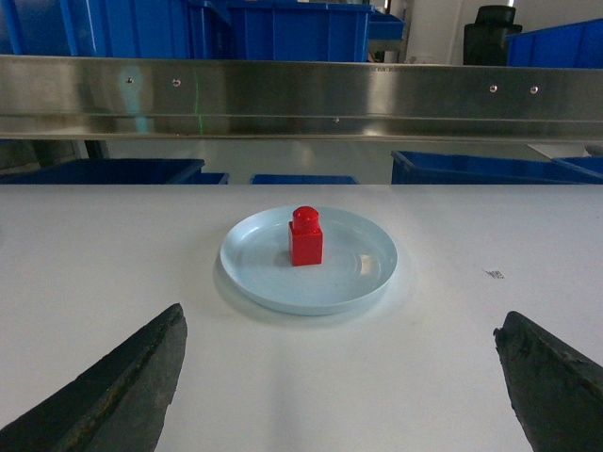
For this image, determine the depth of the red block at pixel <306, 238>. Answer in cm. Round it. -> Its depth is about 38 centimetres.
camera to the pale blue plate at pixel <358, 268> longer than camera to pixel <481, 90>? (yes/no) -> No.
Quick one: depth of pixel <122, 415>? Answer in cm. Round it. -> Maybe 7 centimetres.
Is the camera closer to pixel <393, 347> than to pixel <43, 27>? (yes/no) -> Yes.
